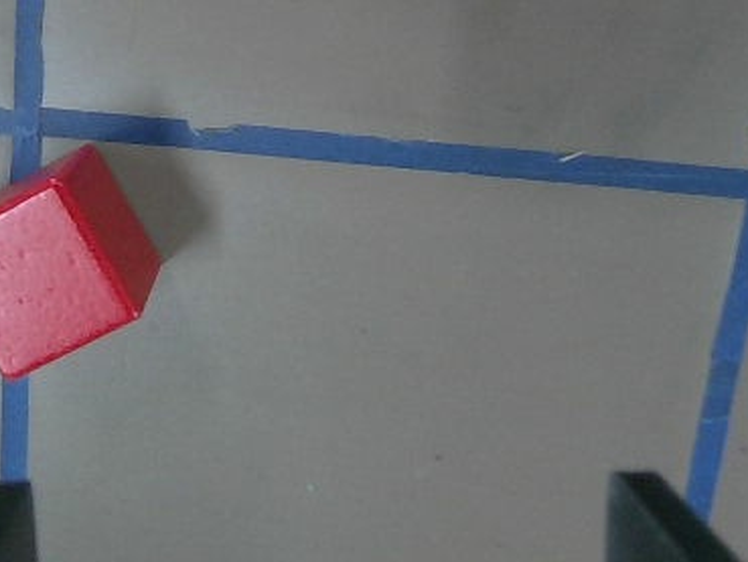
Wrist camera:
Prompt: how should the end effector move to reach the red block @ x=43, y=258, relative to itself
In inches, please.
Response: Left by 2.8 inches, then up by 0.6 inches, then forward by 4.7 inches.

